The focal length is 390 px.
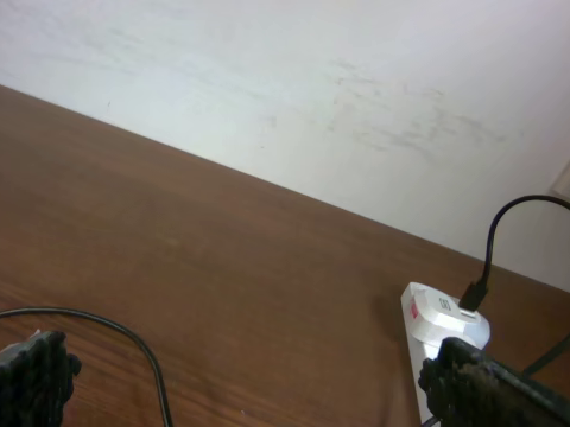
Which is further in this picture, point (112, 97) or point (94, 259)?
point (112, 97)

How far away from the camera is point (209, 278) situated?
1.251 feet

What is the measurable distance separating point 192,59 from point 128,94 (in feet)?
0.41

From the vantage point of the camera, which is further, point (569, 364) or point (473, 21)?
point (473, 21)

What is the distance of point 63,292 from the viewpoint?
303 mm

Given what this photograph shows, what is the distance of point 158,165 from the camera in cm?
55.9

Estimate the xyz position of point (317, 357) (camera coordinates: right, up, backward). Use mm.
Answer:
(28, -126, -341)

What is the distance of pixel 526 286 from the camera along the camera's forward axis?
2.019ft

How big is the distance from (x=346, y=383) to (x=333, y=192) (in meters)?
0.35

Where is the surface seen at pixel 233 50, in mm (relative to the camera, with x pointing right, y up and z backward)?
(-76, 239, -559)

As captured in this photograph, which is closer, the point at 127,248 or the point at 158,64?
the point at 127,248

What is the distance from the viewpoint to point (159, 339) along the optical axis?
29.7cm

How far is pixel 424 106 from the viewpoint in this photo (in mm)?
559

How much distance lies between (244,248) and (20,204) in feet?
0.79

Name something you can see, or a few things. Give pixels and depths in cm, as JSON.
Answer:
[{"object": "white wall", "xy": [293, 83], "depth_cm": 56.8}]

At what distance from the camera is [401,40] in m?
0.53

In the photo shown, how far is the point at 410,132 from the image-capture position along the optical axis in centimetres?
57.7

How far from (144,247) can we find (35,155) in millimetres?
222
